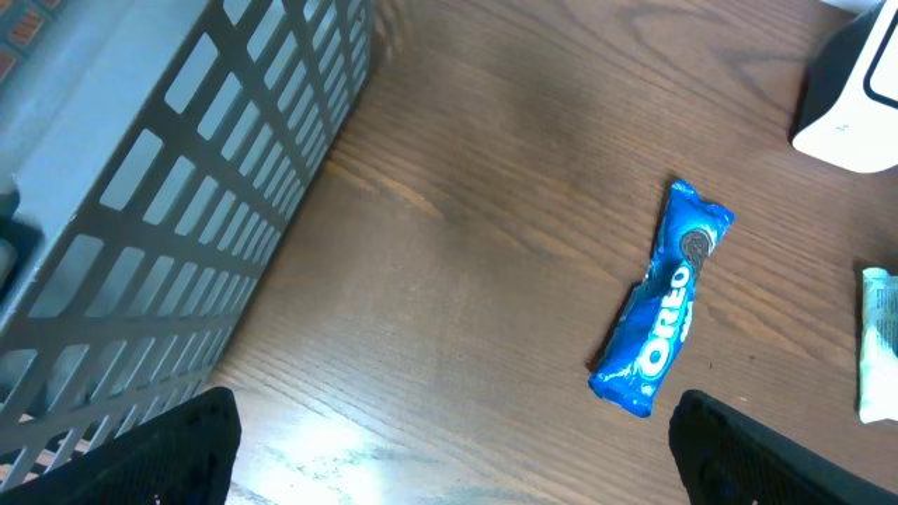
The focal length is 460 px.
Prompt: Is the blue packet less than 40 centimetres from the gripper's fingertips?
Response: Yes.

